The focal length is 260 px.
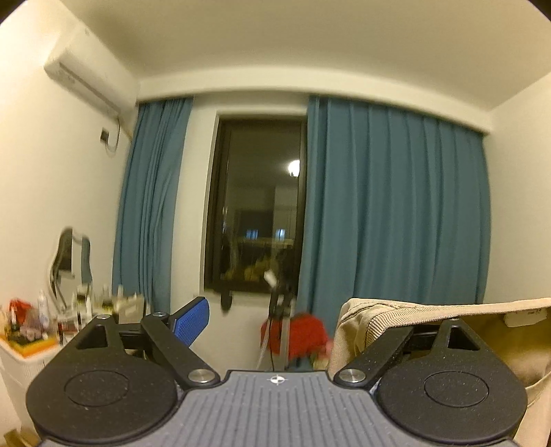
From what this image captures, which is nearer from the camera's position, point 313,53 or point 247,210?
point 313,53

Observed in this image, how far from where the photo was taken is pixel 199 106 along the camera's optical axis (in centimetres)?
200.2

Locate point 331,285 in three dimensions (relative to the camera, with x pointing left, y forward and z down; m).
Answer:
(-0.353, 1.696, 0.340)

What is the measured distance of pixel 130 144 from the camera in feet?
6.52

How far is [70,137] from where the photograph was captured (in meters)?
1.22

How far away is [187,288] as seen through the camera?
1942mm

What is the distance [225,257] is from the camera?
2.00m

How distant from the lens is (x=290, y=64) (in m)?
1.65

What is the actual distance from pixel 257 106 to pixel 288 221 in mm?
1010

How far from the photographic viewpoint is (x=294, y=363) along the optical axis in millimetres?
1532

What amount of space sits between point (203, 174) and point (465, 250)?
2.24 metres

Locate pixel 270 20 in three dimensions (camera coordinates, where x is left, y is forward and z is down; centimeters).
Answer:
(5.5, 119.2, -136.7)

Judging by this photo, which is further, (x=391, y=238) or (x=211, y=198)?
(x=211, y=198)

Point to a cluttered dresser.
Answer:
[31,344]

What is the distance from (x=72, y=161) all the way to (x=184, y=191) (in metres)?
0.97

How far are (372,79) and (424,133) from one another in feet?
1.99

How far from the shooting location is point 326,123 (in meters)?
1.79
